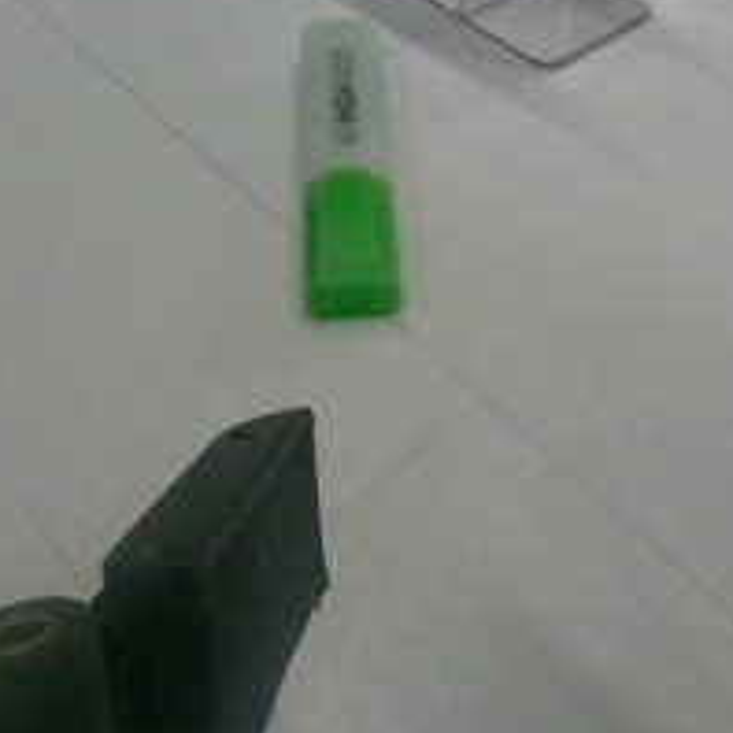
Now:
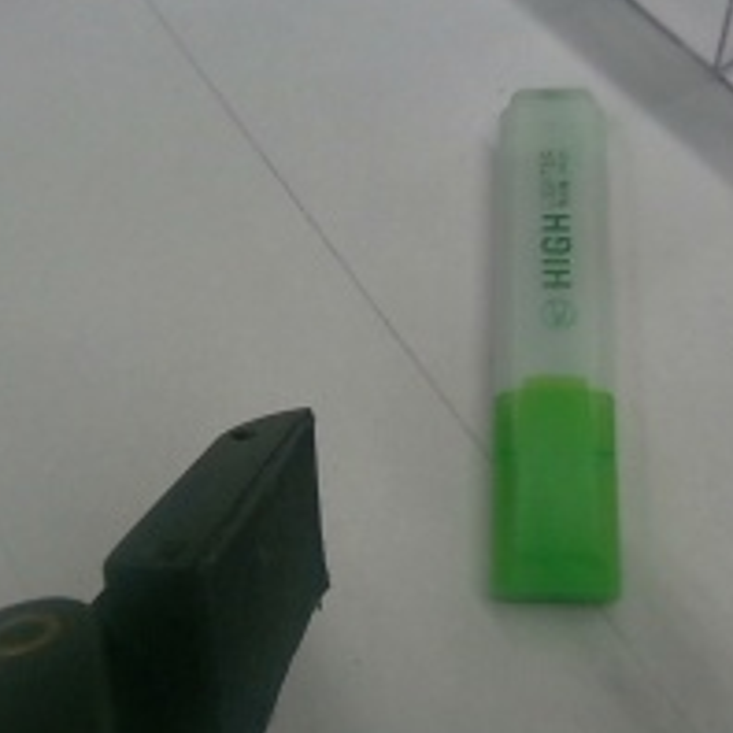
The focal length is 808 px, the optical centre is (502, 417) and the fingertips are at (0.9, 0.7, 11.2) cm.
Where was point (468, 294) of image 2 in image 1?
[283, 150]
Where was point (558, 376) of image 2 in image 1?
[347, 168]
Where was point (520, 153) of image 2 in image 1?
[315, 52]
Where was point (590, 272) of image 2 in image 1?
[370, 116]
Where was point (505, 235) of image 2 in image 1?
[307, 103]
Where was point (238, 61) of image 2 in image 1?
[96, 26]
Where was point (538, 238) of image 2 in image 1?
[330, 96]
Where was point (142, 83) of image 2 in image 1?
[17, 44]
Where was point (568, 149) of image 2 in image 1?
[351, 48]
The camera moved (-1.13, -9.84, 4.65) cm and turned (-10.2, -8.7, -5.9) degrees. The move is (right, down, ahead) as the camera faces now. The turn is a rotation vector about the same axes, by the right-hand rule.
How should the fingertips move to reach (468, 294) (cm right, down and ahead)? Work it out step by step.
Match in image 1: (283, 150)
Lens distortion: small
Corrected for the turn = (283, 150) rotated by (10.2, 8.7, 5.9) degrees = (436, -28)
Disparity in y = -28 − 294 = -322 px
Pixels from centre = -28 − 417 = -445 px
Depth = (focal length × move down − pixels from centre × move ahead) / disparity = (808 × (-9.84) − (-445) × 4.65) / (-322) = (-7950.72 − (-2069.25)) / (-322) = -5881.47 / (-322) = 18.3 cm
Right of the camera = (x − centre x) × depth / focal length = (468 − 502) × 18.3 / 808 = -0.8 cm
Down from the camera = (y − centre y) × depth / focal length = (294 − 417) × 18.3 / 808 = -2.8 cm
Offset = (right, down, depth) − fingertips = (-0.8, -2.8, 18.3) − (0.9, 0.7, 11.2) = (-1.7, -3.5, 7.1) cm
If I closed now, would that point be between the fingertips? no
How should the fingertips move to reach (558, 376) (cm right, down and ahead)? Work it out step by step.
Match in image 1: (347, 168)
Lens distortion: small
Corrected for the turn = (347, 168) rotated by (10.2, 8.7, 5.9) degrees = (500, -5)
Disparity in y = -5 − 376 = -381 px
Pixels from centre = -5 − 417 = -422 px
Depth = (focal length × move down − pixels from centre × move ahead) / disparity = (808 × (-9.84) − (-422) × 4.65) / (-381) = (-7950.72 − (-1962.3)) / (-381) = -5988.42 / (-381) = 15.7 cm
Right of the camera = (x − centre x) × depth / focal length = (558 − 502) × 15.7 / 808 = 1.1 cm
Down from the camera = (y − centre y) × depth / focal length = (376 − 417) × 15.7 / 808 = -0.8 cm
Offset = (right, down, depth) − fingertips = (1.1, -0.8, 15.7) − (0.9, 0.7, 11.2) = (0.2, -1.5, 4.5) cm
If I closed now, would that point be between the fingertips? no
